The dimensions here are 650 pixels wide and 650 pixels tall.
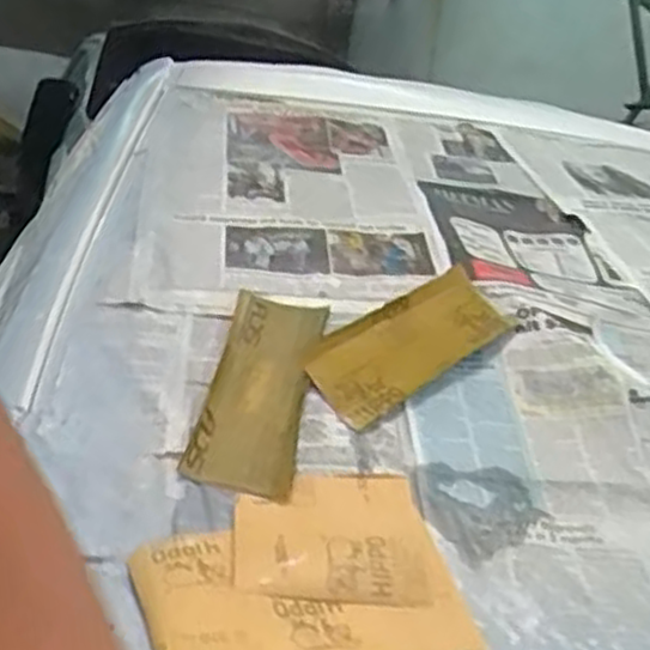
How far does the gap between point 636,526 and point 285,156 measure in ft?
1.958

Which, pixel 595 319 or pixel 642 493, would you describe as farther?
pixel 595 319

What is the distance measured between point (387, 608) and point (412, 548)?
0.181ft

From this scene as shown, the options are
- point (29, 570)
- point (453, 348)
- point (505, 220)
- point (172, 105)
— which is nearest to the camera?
point (29, 570)

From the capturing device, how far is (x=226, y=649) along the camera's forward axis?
0.569 m

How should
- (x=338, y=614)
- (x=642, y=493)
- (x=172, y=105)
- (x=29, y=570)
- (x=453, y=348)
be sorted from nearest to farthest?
(x=29, y=570), (x=338, y=614), (x=642, y=493), (x=453, y=348), (x=172, y=105)

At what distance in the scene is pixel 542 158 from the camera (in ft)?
4.125

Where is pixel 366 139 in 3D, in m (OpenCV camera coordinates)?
(0.057, -0.252, 1.184)

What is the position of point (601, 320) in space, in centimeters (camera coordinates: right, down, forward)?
(28.9, -0.6, 93.5)

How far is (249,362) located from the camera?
0.797 m

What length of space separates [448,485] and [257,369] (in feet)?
0.631

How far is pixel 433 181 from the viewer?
1146 millimetres

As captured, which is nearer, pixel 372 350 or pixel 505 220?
pixel 372 350

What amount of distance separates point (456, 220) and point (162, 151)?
0.377 m

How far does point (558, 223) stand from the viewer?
1086mm

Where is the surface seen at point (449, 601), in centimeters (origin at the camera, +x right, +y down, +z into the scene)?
(9.0, 20.0, 65.4)

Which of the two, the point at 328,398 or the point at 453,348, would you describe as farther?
the point at 453,348

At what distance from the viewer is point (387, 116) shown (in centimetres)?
124.7

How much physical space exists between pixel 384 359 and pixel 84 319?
28.5 centimetres

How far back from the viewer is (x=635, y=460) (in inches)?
31.15

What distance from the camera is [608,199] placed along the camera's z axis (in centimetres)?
118.9

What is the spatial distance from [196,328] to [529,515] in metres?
0.334

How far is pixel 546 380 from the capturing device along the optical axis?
33.34 inches
